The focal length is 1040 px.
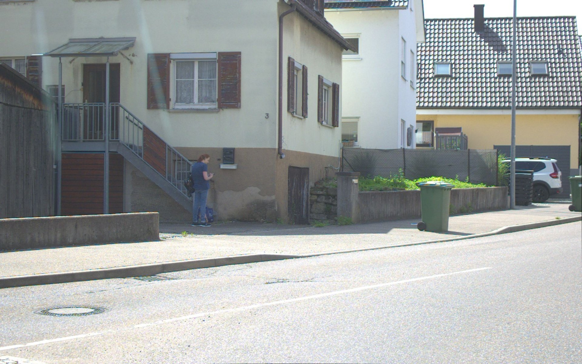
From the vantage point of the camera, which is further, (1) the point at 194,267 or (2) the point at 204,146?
(2) the point at 204,146

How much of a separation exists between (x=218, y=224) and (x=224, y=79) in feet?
13.2

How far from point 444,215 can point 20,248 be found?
10137 millimetres

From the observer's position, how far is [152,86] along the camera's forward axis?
25.1 metres

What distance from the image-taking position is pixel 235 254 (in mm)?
15842

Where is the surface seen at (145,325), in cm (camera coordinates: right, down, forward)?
(-129, 131, 935)

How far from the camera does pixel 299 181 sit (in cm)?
2583

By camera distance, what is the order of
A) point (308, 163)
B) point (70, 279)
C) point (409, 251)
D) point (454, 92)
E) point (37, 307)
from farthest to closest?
point (454, 92) → point (308, 163) → point (409, 251) → point (70, 279) → point (37, 307)

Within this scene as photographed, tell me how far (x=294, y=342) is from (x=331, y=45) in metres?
22.1

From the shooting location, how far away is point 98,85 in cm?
2559

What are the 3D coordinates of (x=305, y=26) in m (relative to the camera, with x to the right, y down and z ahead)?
(0.42, -3.83, 26.36)

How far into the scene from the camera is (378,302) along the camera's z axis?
10.8 metres

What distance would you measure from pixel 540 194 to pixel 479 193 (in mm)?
6262

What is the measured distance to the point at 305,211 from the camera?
26473 millimetres

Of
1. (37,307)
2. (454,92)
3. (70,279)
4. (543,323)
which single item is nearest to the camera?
(543,323)

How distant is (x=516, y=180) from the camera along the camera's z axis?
3493cm

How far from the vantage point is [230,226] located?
2315cm

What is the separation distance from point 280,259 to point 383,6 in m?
21.0

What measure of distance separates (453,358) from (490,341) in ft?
2.85

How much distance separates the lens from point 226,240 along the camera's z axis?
60.9 feet

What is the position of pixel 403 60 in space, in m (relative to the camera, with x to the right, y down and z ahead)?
(3.93, -4.02, 35.66)

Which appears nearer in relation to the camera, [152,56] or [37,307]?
[37,307]

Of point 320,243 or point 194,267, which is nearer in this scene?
point 194,267
